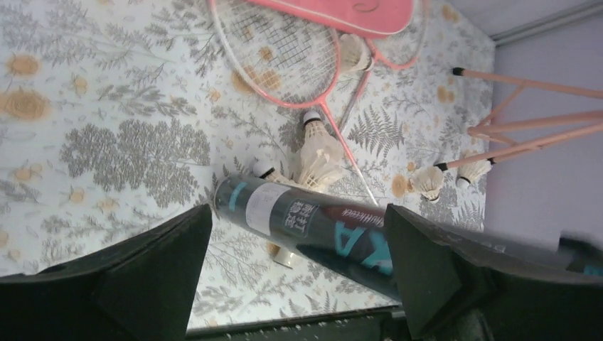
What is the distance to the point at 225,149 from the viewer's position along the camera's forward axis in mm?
411

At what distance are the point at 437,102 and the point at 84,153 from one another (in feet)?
2.21

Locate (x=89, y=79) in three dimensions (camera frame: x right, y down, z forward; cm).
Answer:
(-22.9, -10.1, 32.5)

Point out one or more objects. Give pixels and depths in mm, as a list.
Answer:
- tube (313,222): 244 mm

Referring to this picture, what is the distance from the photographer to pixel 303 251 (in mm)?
250

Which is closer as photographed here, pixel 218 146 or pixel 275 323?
pixel 218 146

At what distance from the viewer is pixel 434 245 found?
0.316 ft

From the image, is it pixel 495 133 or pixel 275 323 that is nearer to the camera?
pixel 275 323

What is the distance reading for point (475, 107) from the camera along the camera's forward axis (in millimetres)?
800

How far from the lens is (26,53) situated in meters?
0.30

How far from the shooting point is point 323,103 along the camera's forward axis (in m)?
0.48

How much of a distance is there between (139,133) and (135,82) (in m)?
0.06

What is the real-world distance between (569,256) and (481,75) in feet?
2.16

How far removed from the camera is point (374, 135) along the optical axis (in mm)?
577

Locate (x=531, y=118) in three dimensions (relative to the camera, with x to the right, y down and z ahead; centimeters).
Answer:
(60.6, -14.8, 80.2)

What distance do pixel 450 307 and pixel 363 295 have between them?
1.676ft

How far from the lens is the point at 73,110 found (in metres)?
0.32

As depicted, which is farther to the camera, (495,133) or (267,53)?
(495,133)
